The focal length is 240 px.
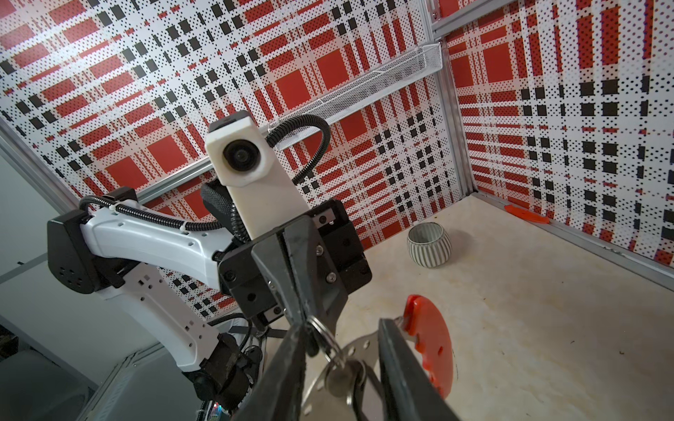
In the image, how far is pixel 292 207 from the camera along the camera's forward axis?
0.629ft

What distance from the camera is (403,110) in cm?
69.2

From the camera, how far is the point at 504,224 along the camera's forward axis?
59.1 cm

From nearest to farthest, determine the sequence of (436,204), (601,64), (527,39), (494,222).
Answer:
(601,64), (527,39), (494,222), (436,204)

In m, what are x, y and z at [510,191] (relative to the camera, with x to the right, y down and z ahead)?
(0.491, -0.051, 0.661)

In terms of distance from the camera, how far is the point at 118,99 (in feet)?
1.855

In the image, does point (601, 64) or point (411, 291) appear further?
point (411, 291)

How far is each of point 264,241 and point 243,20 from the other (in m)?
0.612

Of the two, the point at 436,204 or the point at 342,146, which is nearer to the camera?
the point at 342,146

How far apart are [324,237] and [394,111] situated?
60.6 cm

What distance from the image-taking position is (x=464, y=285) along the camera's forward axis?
0.504 meters

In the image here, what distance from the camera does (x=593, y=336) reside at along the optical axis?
34.6 centimetres

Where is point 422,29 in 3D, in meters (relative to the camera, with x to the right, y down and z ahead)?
(0.230, -0.456, 0.623)

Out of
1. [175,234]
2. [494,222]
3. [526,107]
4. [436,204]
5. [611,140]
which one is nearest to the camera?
[175,234]

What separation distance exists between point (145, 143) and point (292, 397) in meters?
0.742

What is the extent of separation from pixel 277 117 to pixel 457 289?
23.15 inches

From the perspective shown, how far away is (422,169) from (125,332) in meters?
1.094

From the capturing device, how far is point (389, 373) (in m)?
0.075

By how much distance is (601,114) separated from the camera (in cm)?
38.5

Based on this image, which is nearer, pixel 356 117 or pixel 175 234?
pixel 175 234

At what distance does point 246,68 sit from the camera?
0.589 meters

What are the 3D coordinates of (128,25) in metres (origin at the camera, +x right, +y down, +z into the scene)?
(-0.460, -0.383, 0.523)

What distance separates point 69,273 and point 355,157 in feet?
2.016
